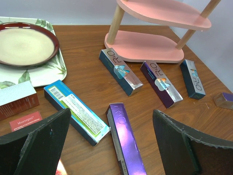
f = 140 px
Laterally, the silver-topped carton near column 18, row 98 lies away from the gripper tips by twenty-one centimetres left.
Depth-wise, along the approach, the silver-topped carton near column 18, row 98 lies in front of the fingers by ten centimetres.
